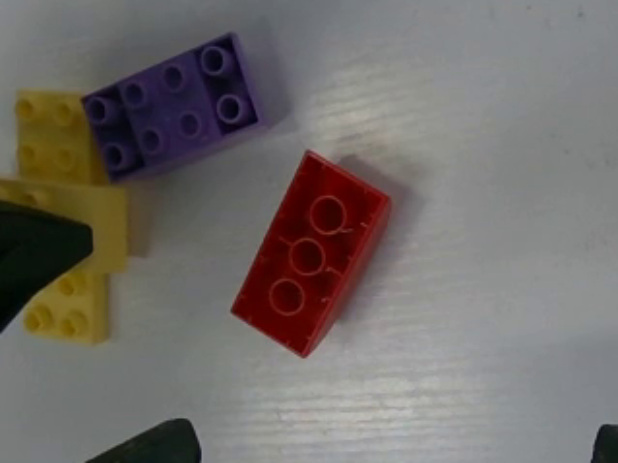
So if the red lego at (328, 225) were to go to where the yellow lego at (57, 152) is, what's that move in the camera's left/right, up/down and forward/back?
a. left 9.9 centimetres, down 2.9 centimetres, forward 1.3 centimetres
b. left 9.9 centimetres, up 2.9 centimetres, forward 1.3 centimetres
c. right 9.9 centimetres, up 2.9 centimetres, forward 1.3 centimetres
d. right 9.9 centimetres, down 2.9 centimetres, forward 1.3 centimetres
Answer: b. left 9.9 centimetres, up 2.9 centimetres, forward 1.3 centimetres
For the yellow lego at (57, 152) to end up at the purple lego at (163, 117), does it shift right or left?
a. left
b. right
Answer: b. right
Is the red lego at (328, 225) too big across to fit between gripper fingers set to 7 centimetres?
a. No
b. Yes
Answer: a. No
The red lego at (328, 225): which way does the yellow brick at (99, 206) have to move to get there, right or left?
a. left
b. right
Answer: b. right
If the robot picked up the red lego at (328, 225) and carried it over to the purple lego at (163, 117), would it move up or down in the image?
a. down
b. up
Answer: b. up
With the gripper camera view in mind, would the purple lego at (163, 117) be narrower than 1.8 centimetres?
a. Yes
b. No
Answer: b. No
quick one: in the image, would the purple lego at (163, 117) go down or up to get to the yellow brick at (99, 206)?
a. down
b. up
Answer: a. down
